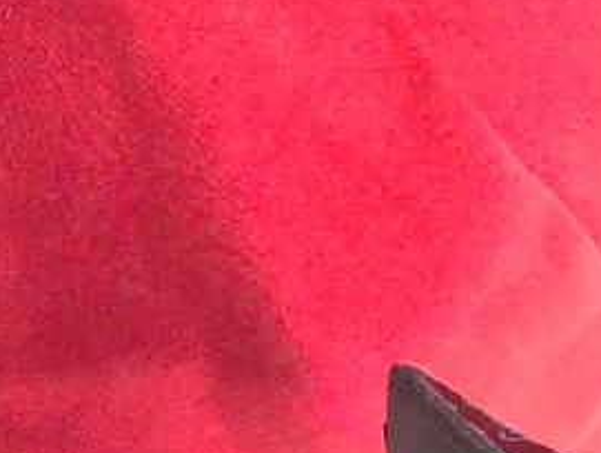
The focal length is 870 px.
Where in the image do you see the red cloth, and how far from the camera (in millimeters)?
(227, 72), 156 millimeters

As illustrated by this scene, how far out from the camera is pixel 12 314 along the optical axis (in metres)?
0.16

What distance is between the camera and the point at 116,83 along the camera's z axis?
14.8 centimetres

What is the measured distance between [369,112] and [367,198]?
0.02 meters

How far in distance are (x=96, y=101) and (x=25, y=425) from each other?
70 mm

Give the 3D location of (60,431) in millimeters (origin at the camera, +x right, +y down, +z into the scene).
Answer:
(-50, 43, 176)

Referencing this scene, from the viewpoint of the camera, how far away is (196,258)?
168 millimetres

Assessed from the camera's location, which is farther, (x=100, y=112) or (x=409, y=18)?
(x=409, y=18)

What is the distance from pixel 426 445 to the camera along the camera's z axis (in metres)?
0.12

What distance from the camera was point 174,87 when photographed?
0.15 m

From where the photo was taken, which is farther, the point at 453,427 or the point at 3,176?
the point at 3,176

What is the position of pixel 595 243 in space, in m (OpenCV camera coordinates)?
(0.071, 0.004, 0.219)

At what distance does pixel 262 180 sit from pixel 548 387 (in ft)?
0.37

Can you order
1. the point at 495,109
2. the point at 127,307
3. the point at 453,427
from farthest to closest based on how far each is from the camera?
the point at 495,109, the point at 127,307, the point at 453,427

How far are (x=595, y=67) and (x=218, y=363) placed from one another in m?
0.10

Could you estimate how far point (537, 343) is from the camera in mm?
227

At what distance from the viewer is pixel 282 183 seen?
6.73 inches

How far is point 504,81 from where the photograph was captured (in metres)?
0.19
